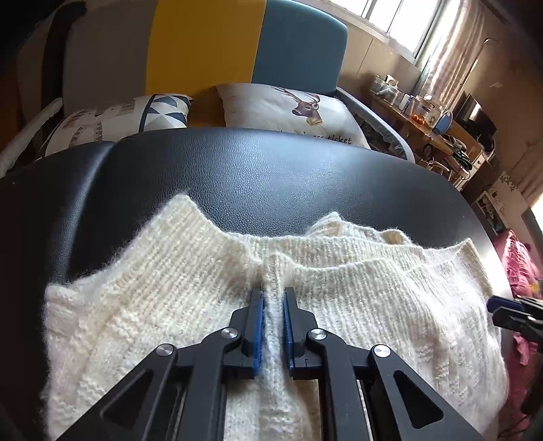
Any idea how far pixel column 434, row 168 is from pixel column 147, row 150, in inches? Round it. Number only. 55
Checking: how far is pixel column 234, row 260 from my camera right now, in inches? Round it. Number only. 5
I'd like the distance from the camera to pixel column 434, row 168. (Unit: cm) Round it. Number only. 94
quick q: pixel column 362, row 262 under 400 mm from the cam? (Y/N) Y
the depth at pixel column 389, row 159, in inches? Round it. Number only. 14
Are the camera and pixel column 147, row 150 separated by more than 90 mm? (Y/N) Y
